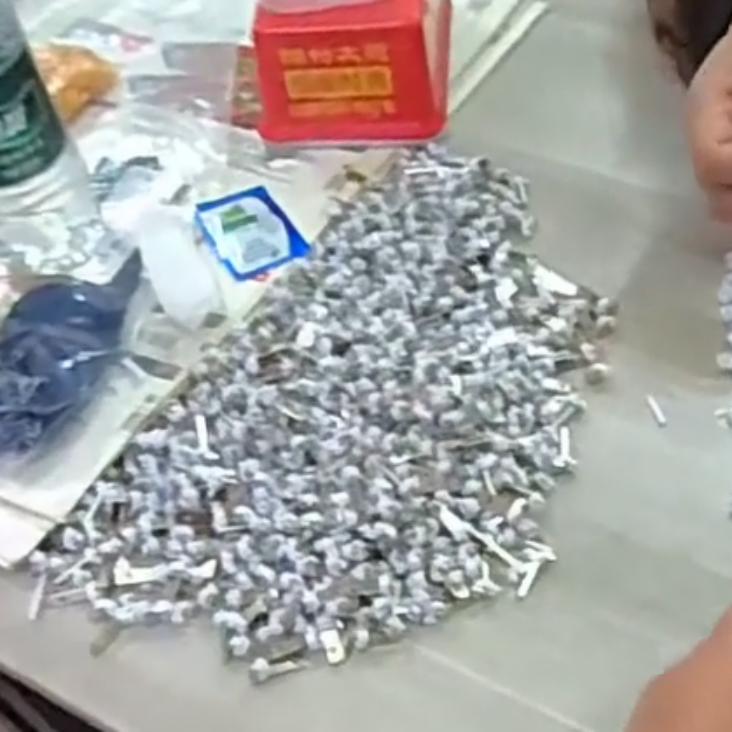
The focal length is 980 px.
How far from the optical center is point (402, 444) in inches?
17.19

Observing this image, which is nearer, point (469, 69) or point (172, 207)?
point (172, 207)

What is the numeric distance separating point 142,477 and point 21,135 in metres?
0.178

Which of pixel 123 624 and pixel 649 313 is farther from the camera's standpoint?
pixel 649 313

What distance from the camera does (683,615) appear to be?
0.388m

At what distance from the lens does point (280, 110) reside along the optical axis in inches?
23.67

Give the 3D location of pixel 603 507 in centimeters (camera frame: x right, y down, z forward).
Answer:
(10.7, 6.4, 43.1)

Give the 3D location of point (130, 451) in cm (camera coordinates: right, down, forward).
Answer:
(-11.0, 4.1, 46.9)

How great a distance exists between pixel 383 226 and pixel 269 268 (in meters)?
0.066

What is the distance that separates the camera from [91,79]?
0.657 m

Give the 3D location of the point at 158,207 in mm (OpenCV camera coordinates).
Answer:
(-118, -89, 581)

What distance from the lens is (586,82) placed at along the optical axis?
2.076 ft

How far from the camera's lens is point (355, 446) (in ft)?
1.450

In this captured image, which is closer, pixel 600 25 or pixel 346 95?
pixel 346 95

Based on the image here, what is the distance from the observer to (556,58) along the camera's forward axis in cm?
65.6

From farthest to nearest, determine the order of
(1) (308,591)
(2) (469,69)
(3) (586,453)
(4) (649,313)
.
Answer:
(2) (469,69) > (4) (649,313) > (3) (586,453) > (1) (308,591)

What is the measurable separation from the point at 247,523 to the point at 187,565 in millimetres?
31

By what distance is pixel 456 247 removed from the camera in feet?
1.741

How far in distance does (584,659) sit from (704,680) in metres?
0.078

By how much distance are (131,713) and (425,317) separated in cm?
23.5

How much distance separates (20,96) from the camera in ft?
1.609

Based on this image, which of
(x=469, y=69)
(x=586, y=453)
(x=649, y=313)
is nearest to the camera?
(x=586, y=453)

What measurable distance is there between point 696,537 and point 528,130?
0.291 m
